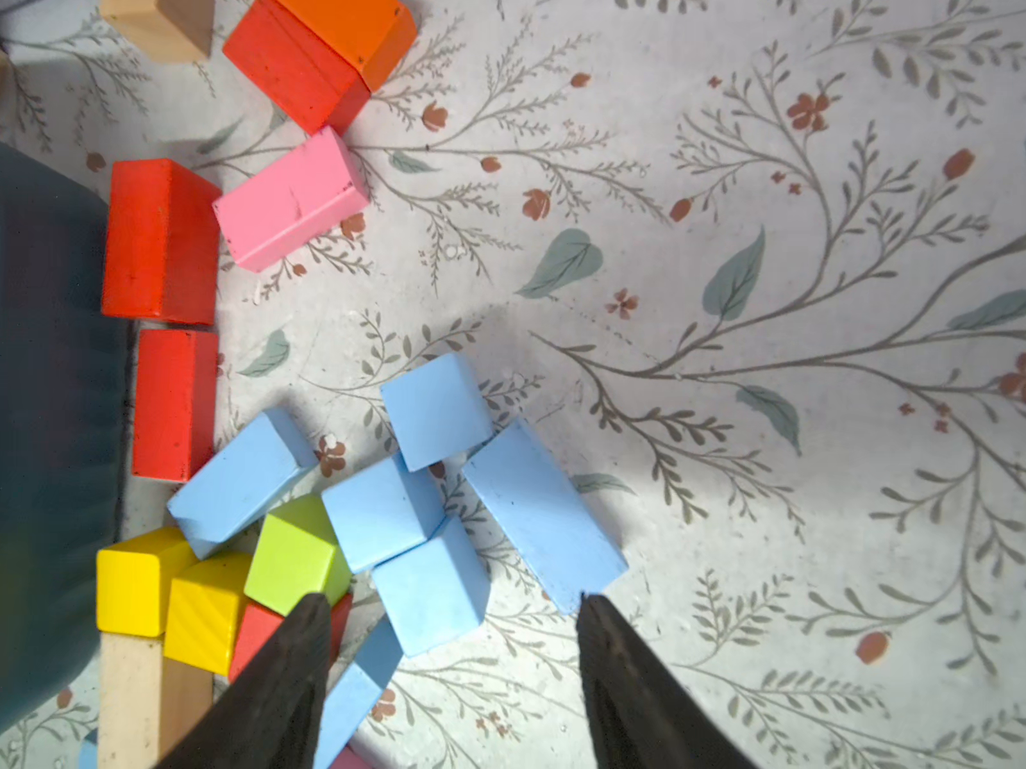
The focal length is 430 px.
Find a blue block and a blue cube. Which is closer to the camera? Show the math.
Blue block: at (529, 495), depth: about 15.4 cm
Blue cube: at (230, 492), depth: about 17.8 cm
Depths: 15.4 < 17.8
Answer: blue block
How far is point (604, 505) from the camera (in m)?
0.163
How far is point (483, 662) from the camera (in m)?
0.171
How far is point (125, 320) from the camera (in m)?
0.188
